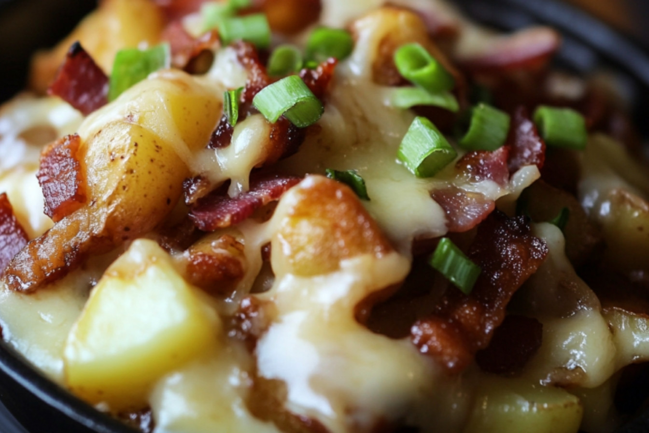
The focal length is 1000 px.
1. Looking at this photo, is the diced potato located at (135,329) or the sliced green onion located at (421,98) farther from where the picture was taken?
the sliced green onion
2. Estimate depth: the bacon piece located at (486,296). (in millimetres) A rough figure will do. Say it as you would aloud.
one hundred ninety millimetres
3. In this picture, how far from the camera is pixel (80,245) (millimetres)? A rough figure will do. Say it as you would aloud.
one hundred ninety millimetres
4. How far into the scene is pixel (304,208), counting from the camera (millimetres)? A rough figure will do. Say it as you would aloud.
one hundred eighty-one millimetres
